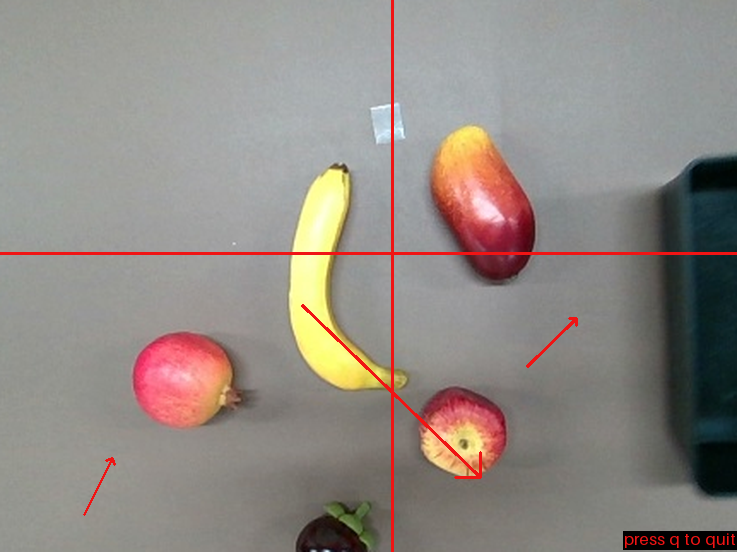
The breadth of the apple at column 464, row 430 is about three inches.
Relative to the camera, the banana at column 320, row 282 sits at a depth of twenty-one inches.
